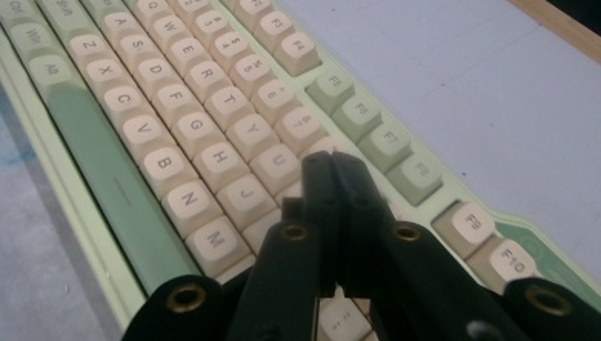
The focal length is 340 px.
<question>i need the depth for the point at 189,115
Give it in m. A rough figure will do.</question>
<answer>Somewhere near 0.14 m.</answer>
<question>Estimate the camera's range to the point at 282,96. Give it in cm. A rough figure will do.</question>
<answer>Around 15 cm.</answer>
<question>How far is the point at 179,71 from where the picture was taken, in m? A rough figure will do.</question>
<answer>It's 0.16 m away.</answer>
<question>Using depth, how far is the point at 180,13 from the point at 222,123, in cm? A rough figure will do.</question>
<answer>They're about 7 cm apart.</answer>
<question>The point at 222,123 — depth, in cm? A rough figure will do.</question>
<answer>Approximately 15 cm.</answer>
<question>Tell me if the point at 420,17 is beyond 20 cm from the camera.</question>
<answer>yes</answer>
